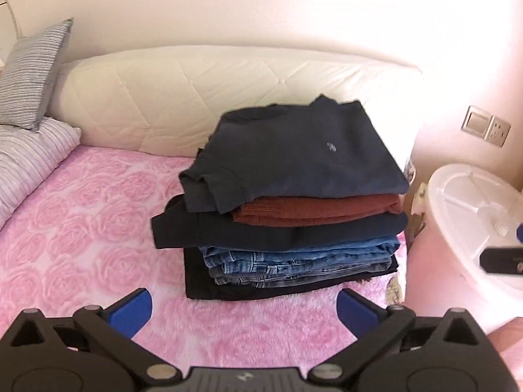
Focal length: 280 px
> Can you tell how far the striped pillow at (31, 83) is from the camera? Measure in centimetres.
62.3 centimetres
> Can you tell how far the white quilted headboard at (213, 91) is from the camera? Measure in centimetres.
62.9 centimetres
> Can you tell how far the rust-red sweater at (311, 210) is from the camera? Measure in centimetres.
33.9 centimetres
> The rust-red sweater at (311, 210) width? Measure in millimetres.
33 millimetres
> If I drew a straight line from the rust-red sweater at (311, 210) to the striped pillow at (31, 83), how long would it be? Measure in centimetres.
96.0 centimetres
